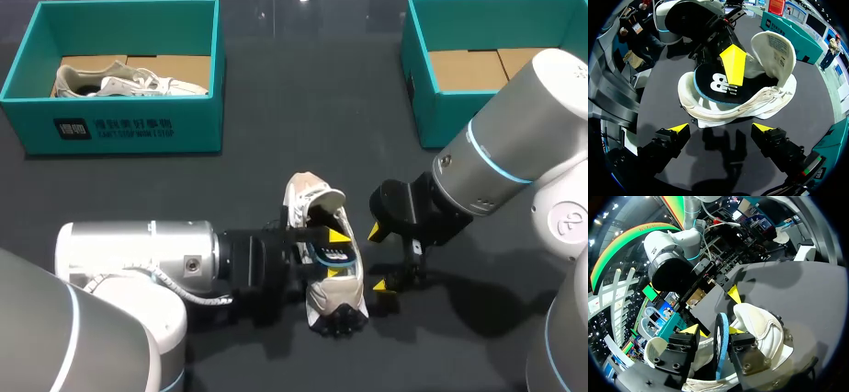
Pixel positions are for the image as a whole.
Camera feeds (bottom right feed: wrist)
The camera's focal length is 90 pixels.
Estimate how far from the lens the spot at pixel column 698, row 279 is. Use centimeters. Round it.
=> approx. 16 cm
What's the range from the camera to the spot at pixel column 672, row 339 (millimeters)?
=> approx. 71 mm
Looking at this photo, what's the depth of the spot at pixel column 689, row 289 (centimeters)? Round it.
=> approx. 17 cm
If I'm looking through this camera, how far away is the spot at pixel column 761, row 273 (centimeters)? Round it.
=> approx. 35 cm
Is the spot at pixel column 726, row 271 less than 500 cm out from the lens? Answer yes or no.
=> yes
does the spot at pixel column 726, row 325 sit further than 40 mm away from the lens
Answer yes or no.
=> yes
